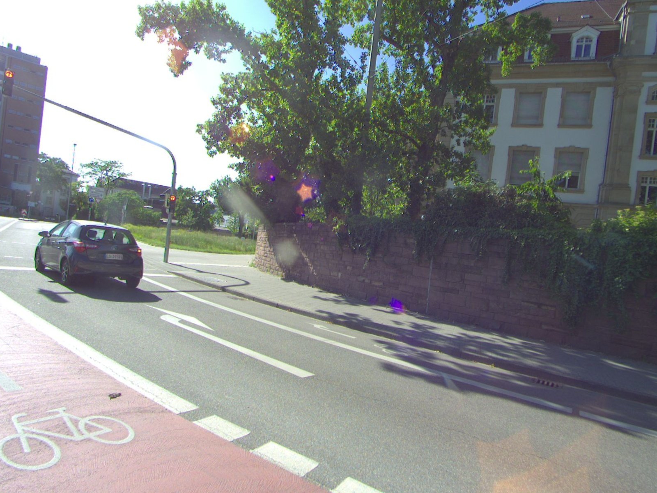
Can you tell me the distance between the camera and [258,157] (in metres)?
17.7

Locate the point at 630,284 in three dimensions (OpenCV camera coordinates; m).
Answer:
(6.22, 0.76, 8.26)

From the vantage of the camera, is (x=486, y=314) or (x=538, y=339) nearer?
(x=538, y=339)

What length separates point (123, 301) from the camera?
8.57 meters

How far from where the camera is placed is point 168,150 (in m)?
19.2

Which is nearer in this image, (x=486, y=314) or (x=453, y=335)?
(x=453, y=335)

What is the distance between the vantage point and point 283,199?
18367 mm

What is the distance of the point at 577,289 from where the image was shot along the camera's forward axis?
882cm

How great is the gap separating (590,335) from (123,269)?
10.9 meters

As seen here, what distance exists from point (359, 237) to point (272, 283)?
156 inches

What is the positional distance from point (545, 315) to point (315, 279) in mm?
8232

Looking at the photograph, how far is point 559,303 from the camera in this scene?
30.4 ft

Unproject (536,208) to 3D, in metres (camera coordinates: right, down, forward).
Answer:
(5.53, -0.98, 10.71)

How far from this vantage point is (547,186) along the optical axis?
11.8m

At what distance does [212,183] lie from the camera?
195ft

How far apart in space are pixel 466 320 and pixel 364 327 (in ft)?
10.7

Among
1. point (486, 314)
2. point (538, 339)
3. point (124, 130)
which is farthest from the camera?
point (124, 130)

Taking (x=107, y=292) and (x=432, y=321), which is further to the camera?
(x=432, y=321)

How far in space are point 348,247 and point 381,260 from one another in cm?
153

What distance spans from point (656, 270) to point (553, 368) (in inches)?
133

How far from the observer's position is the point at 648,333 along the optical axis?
8.28 meters

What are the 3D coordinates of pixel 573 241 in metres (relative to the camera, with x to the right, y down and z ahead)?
(5.51, -0.10, 9.04)

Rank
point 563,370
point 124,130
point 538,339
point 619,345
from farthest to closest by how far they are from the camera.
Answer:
point 124,130, point 538,339, point 619,345, point 563,370
